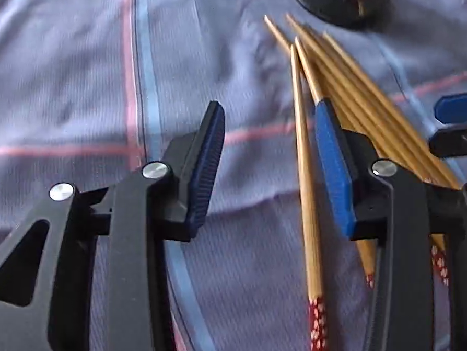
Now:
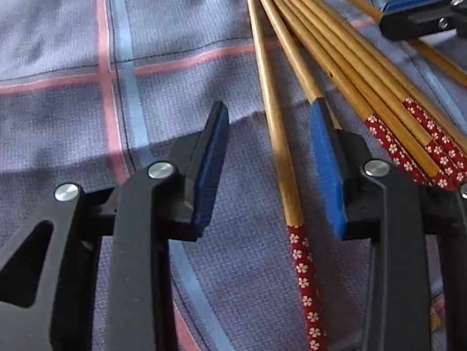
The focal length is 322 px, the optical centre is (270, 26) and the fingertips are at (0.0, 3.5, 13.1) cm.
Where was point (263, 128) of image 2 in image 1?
[284, 209]
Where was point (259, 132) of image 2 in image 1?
[279, 213]
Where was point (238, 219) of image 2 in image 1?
[253, 290]
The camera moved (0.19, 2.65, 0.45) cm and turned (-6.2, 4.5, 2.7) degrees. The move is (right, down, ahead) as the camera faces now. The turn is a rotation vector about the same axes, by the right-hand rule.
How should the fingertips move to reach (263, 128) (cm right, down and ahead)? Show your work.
Match in image 1: (284, 209)
Lens distortion: too large to triangulate
Depth ≈ 14.1 cm
Right of the camera = (x - centre x) × depth / focal length = (263 - 270) × 14.1 / 322 = -0.3 cm
Down from the camera = (y - centre y) × depth / focal length = (128 - 26) × 14.1 / 322 = 4.5 cm
From the fingertips = (right, down, depth) - fingertips = (-0.3, 4.5, 14.1) - (0.0, 3.5, 13.1) = (-0.3, 1.0, 1.0) cm
Is that point where the fingertips would close? maybe
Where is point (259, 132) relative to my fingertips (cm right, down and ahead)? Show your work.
Match in image 1: (279, 213)
Lens distortion: too large to triangulate
Depth ≈ 13.9 cm
Right of the camera ≈ -0.5 cm
Down from the camera ≈ 4.8 cm
From the fingertips = (right, down, depth) - fingertips = (-0.5, 4.8, 13.9) - (0.0, 3.5, 13.1) = (-0.5, 1.3, 0.8) cm
Is that point where the fingertips would close? maybe
